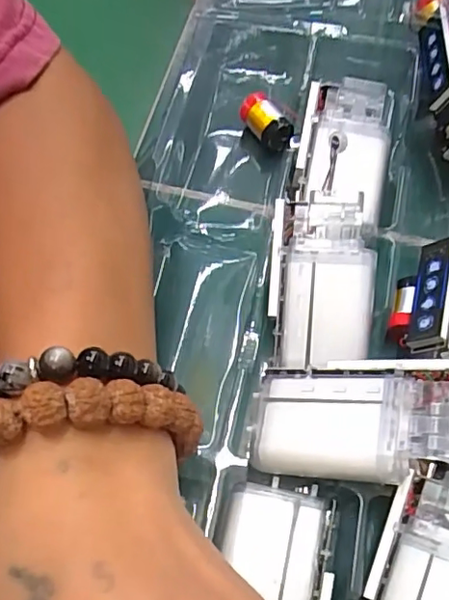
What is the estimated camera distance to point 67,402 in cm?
14.5

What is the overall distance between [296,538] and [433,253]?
131 millimetres

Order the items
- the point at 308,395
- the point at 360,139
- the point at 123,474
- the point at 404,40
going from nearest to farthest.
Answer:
1. the point at 123,474
2. the point at 308,395
3. the point at 360,139
4. the point at 404,40

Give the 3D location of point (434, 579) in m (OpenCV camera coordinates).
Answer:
(0.073, 0.097, 0.184)

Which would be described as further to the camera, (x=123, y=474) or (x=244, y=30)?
(x=244, y=30)

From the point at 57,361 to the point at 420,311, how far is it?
0.149m

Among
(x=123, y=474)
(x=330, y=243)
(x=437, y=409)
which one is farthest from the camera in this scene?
(x=330, y=243)

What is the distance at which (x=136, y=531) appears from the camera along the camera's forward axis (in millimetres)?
134

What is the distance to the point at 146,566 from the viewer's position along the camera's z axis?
0.128m

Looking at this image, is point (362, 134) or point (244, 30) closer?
point (362, 134)

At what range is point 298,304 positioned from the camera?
0.235 metres

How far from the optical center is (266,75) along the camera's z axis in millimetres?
325

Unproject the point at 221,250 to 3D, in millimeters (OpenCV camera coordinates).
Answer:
(-2, -23, 287)

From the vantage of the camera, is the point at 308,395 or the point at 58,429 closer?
the point at 58,429

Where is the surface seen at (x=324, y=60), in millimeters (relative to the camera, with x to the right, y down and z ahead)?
(56, -131, 340)

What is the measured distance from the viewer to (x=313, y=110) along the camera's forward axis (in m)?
0.285

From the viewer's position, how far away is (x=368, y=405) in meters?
0.198

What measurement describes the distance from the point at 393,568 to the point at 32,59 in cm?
23.8

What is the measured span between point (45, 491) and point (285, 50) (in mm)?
268

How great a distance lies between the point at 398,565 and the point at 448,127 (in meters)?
0.195

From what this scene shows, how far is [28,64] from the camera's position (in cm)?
24.1

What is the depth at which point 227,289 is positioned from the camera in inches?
11.24

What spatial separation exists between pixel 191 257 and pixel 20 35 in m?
0.116
